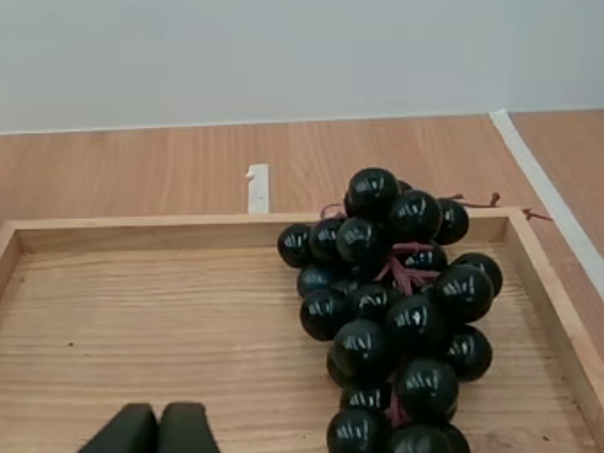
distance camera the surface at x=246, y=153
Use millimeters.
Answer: The surface at x=246, y=153 sits about 444 millimeters away.
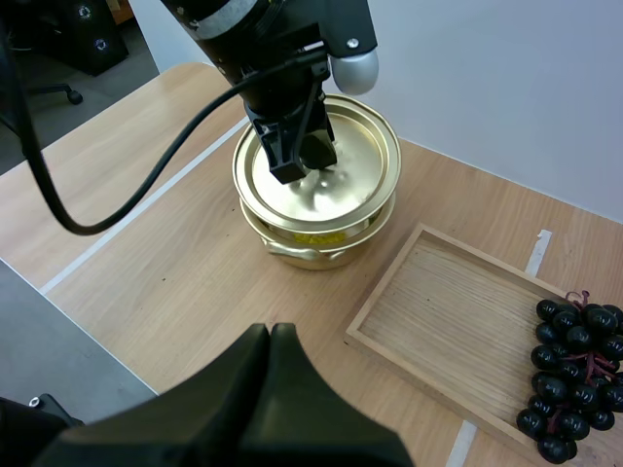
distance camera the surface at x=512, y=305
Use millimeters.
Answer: The surface at x=512, y=305 sits about 382 millimeters away.
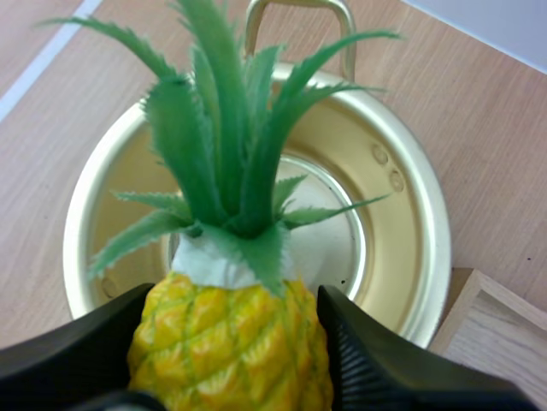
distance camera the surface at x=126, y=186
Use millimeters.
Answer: The surface at x=126, y=186 sits about 161 millimeters away.
